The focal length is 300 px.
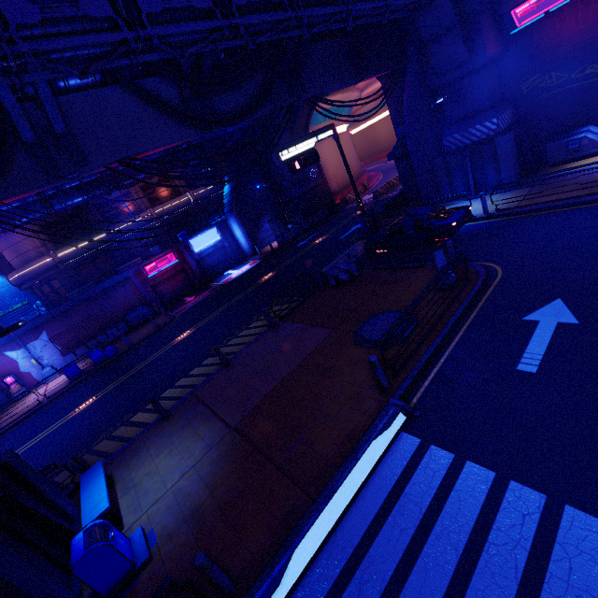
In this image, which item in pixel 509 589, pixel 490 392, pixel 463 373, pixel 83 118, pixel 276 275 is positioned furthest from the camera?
pixel 276 275

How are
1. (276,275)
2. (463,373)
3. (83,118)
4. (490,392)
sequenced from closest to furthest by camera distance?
1. (490,392)
2. (463,373)
3. (83,118)
4. (276,275)

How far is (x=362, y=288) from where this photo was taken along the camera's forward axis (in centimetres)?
1355

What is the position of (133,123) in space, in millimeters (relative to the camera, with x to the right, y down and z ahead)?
(-5434, -5740, 9797)

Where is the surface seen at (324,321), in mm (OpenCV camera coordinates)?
(1059, 943, 12320)

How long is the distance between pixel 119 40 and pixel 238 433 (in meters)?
9.87

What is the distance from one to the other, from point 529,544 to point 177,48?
12498 millimetres

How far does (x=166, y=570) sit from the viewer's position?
6062 millimetres

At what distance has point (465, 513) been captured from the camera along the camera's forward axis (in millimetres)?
4898

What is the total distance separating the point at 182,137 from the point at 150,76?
210 centimetres

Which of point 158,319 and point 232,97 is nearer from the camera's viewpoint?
point 232,97

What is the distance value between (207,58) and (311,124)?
86.6ft

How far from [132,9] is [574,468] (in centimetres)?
1231

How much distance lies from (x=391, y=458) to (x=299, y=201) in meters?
29.7

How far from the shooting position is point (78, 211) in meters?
30.1

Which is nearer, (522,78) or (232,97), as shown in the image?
(232,97)

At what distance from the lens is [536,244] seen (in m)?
10.8

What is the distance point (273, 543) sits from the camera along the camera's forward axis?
5617 mm

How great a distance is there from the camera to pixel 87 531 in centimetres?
638

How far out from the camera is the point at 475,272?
10625 mm

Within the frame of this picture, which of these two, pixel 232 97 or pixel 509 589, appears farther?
pixel 232 97

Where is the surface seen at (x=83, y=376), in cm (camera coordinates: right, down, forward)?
(-1500, 537, 2083)

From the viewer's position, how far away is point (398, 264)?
1402cm
